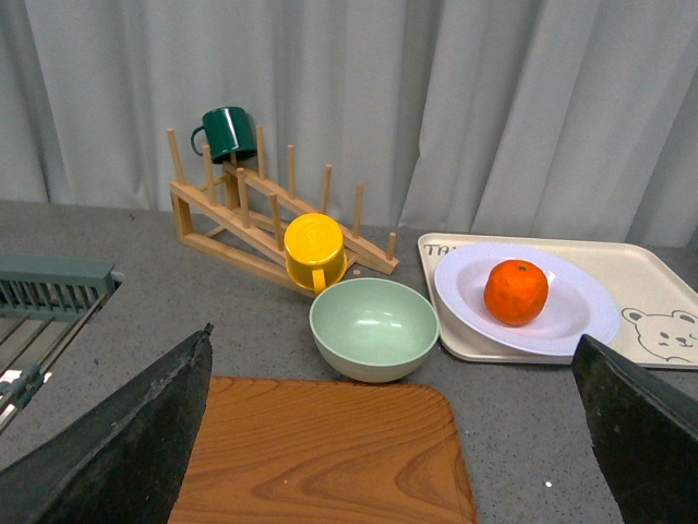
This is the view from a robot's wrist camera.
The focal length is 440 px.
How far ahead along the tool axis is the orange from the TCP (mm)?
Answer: 343
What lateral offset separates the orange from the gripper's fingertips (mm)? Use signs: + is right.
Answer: 184
